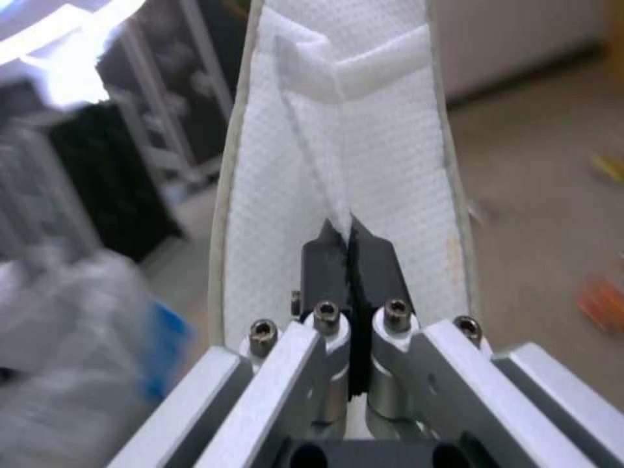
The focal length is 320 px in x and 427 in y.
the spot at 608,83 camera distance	1.018 m
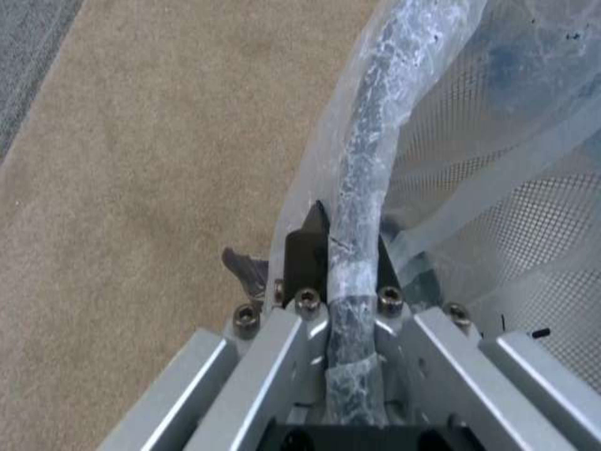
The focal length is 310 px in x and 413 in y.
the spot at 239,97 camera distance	0.468 m
